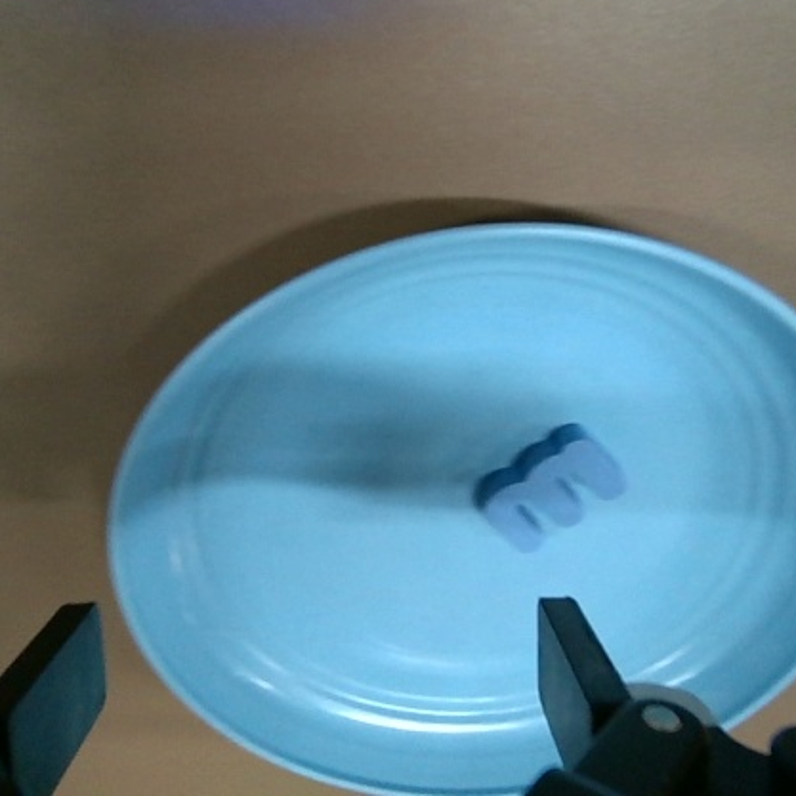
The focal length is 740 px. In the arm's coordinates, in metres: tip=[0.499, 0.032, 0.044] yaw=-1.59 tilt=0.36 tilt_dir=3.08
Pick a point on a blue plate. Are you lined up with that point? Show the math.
Blue plate: pixel (331, 455)
Spot straight below the gripper: (331, 487)
Error right in the picture ≈ 0.000 m
Error up in the picture ≈ 0.011 m
Picture right, in the arm's axes = (cos(yaw), sin(yaw)) = (cos(-1.59), sin(-1.59)) = (-0.019, -1.000)
Picture up, in the arm's axes = (-sin(yaw), cos(yaw)) = (1.000, -0.019)
Move = error right * picture right + error up * picture up = 0.000 * (-0.019, -1.000) + 0.011 * (1.000, -0.019) = (0.011, 0.000) m
Goal = tip + move = (0.499, 0.032) + (0.011, 0.000) = (0.510, 0.032) m
Distance to move = sqrt(0.011^2 + 0.000^2) = 0.011 m
Lined up (within 0.02 m)? 0.011 < 0.02, so yes
